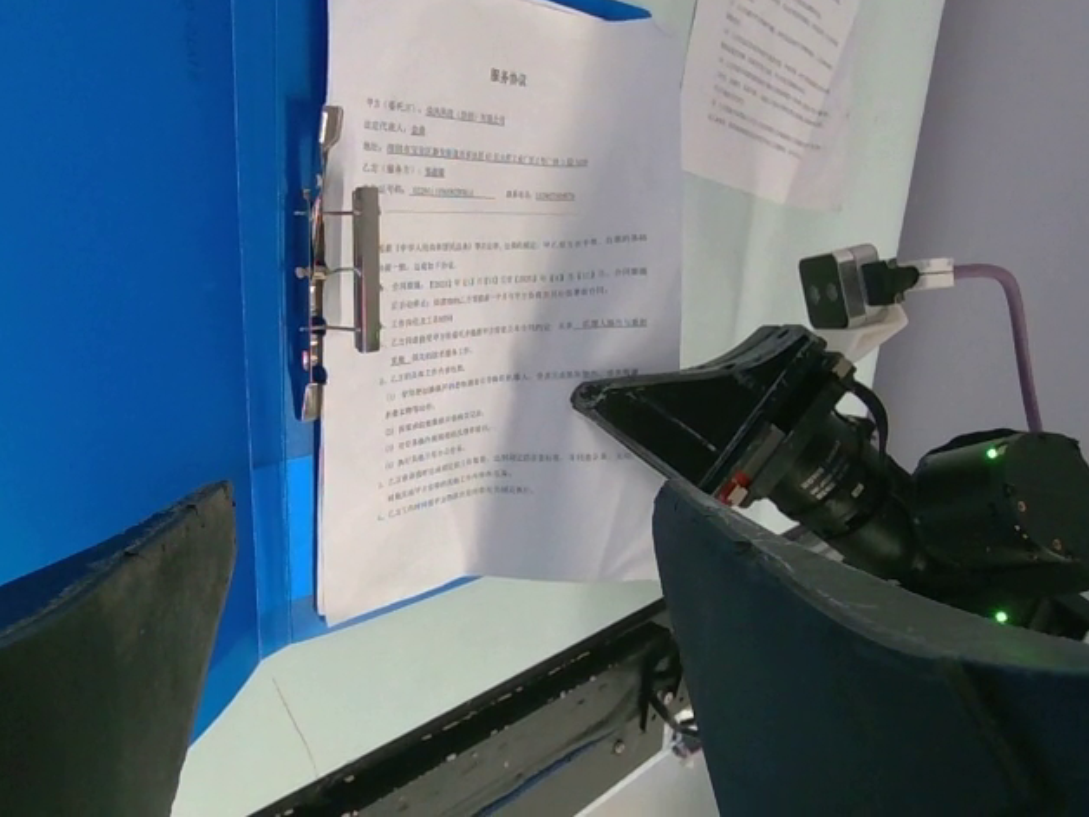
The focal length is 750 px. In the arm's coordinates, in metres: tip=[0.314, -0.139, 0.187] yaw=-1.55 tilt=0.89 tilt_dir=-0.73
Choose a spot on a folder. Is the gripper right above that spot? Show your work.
Folder: at (13, 162)
Going straight down, the gripper lands at: (144, 358)
Gap right in the image ≈ -0.036 m
Gap up in the image ≈ 0.070 m
Image right, in the arm's axes = (cos(yaw), sin(yaw)) = (cos(-1.55), sin(-1.55)) = (0.021, -1.000)
Image up, in the arm's axes = (-sin(yaw), cos(yaw)) = (1.000, 0.021)
Move = gap right × image right + gap up × image up = -0.036 × (0.021, -1.000) + 0.070 × (1.000, 0.021) = (0.069, 0.037) m
Target = tip + move = (0.314, -0.139) + (0.069, 0.037) = (0.383, -0.102) m
Length of the move = √(0.069² + 0.037²) = 0.078 m
Lined up (within 0.02 m)? 0.078 ≥ 0.02, so no
